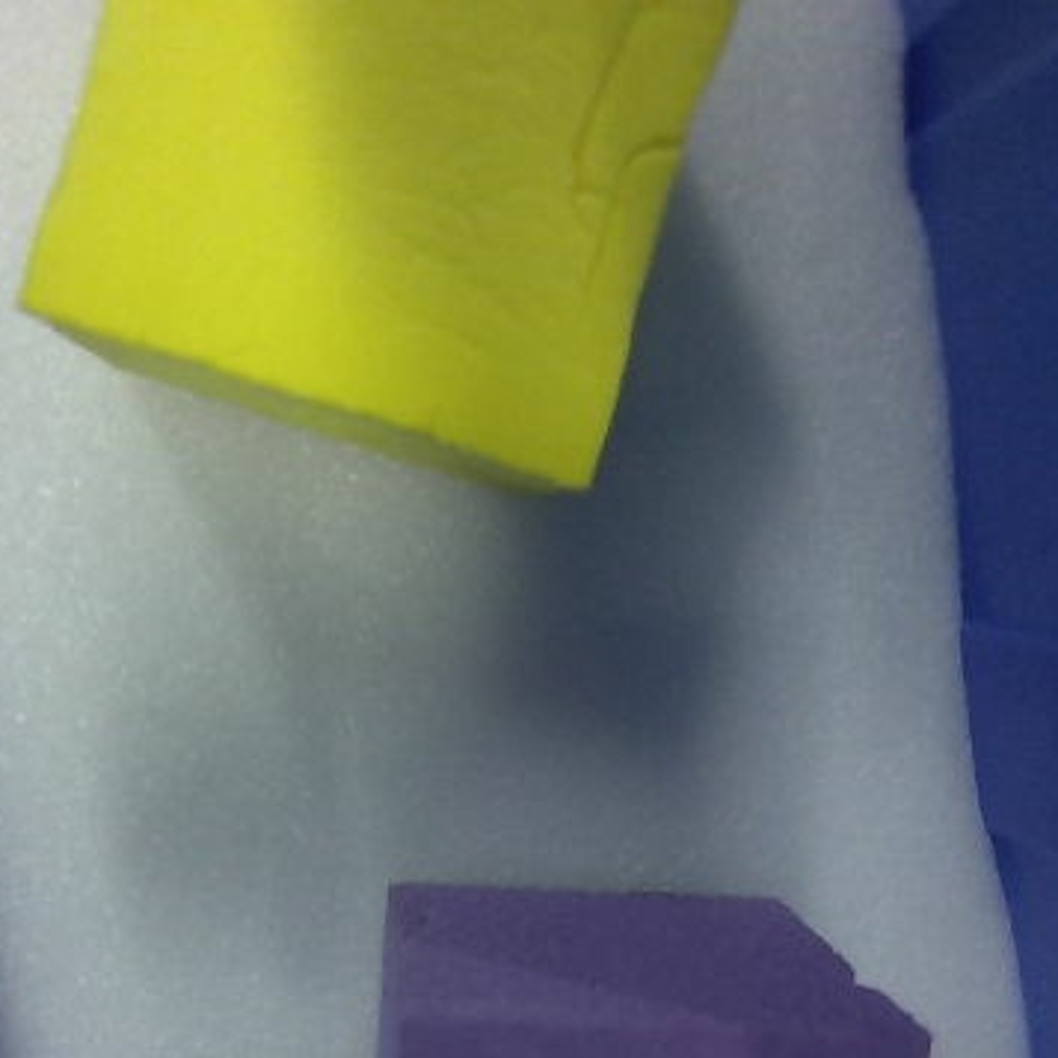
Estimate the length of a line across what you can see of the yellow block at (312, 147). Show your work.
Physical span ≈ 5.6 cm
Opposite edges: (86, 78), (653, 251)
Apparent span = sqrt((653 - 86)^2 + (251 - 78)^2) = 593 px
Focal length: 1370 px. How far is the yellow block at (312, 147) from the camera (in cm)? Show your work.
Distance = focal length * physical span / apparent span = 1370 * 5.6 / 593 = 12.9 cm
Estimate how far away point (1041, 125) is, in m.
0.166
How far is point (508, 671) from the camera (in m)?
0.203
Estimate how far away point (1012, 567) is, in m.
0.190
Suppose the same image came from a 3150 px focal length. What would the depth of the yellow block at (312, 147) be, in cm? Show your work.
Distance = focal length * physical span / apparent span = 3150 * 5.6 / 593 = 29.7 cm
